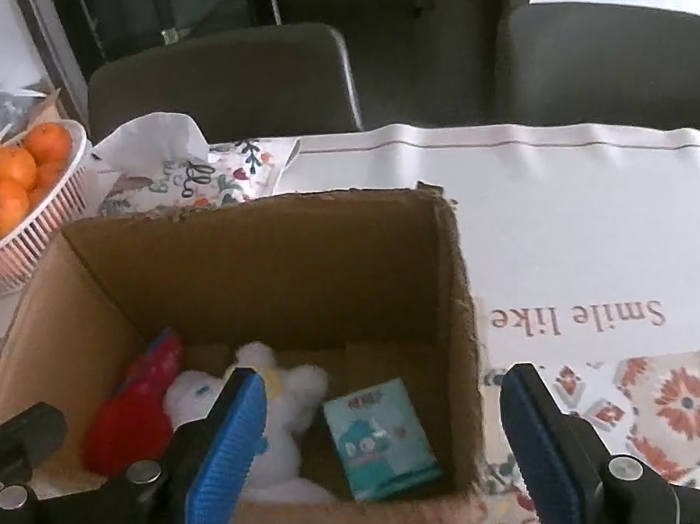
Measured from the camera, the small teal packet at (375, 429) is 26.8 centimeters away.
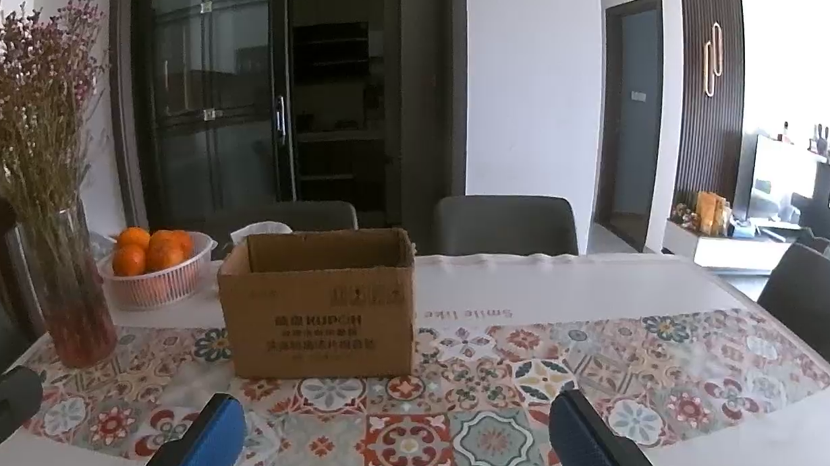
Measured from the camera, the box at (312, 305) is 47.0 centimeters away.
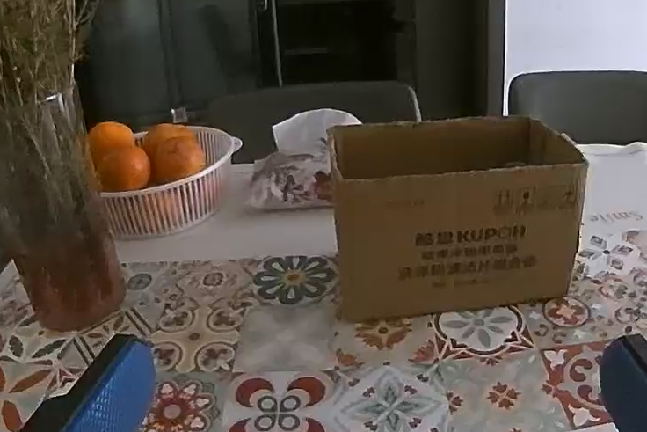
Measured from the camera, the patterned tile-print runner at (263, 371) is 45.8 centimeters away.
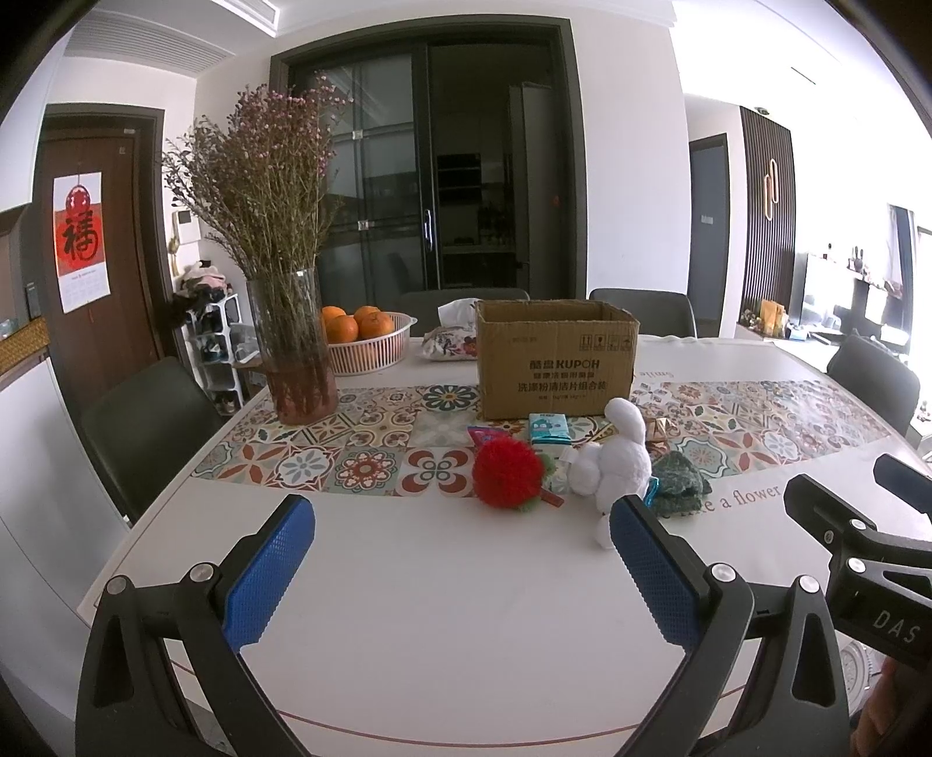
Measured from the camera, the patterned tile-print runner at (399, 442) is 50.3 centimeters away.
